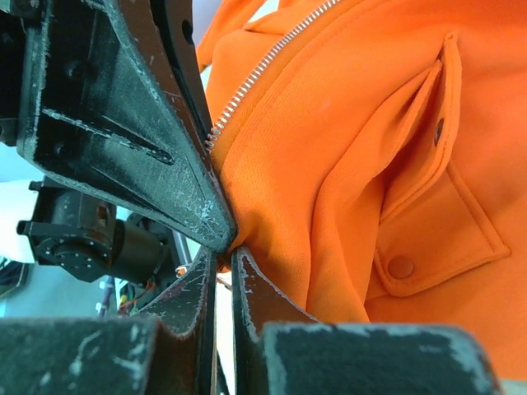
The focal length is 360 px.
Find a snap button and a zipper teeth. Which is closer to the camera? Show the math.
Snap button: at (400, 267), depth ≈ 22.4 cm
Zipper teeth: at (221, 123), depth ≈ 12.7 cm
Compare the depths: 12.7 < 22.4
Answer: zipper teeth
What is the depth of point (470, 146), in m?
0.231
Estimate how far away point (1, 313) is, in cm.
70.3
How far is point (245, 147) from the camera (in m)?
0.127
